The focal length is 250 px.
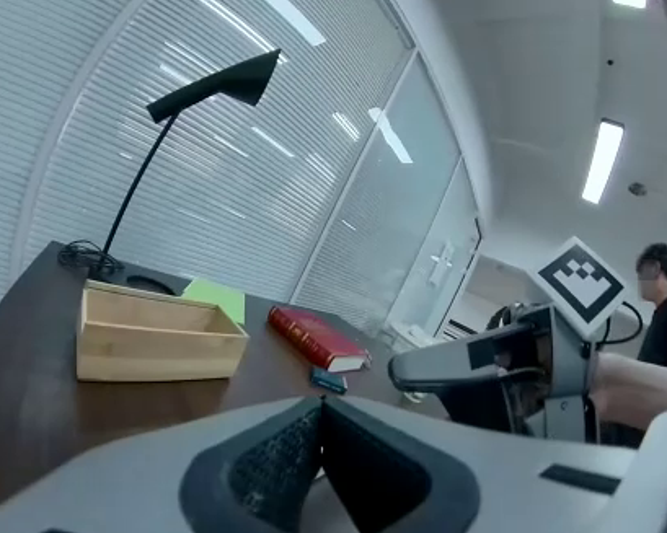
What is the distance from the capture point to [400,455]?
0.201ft

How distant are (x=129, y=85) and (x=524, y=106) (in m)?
3.371

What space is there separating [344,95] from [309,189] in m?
0.479

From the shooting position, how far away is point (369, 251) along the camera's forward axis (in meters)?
1.544

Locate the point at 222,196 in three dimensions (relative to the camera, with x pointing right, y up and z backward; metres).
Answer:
(-0.392, 0.254, -0.813)

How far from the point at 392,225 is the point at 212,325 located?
141.7 cm

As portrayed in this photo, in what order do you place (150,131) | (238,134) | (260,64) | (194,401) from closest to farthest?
(194,401), (260,64), (150,131), (238,134)

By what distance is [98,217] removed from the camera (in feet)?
1.799

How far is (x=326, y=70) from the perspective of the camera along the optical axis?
90.3cm

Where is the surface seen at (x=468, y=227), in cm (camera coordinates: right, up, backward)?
(170.2, 50.4, -289.1)

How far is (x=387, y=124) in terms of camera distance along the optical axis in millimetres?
1266

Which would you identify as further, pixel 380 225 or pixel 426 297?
pixel 426 297

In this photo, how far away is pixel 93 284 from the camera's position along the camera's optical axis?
0.254 meters

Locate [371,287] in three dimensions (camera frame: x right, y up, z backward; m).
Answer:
(0.264, -0.148, -1.712)

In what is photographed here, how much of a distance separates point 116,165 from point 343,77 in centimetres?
97.2

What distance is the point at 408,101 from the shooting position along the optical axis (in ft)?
4.350

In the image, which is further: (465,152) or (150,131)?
(465,152)

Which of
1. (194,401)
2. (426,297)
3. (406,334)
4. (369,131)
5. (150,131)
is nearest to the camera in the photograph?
(194,401)

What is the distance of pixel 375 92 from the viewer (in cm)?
112.8

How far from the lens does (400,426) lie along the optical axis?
2.99 inches

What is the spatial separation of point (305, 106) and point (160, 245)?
2.516 ft

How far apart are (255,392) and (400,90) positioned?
1.598m

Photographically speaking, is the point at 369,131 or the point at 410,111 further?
the point at 410,111
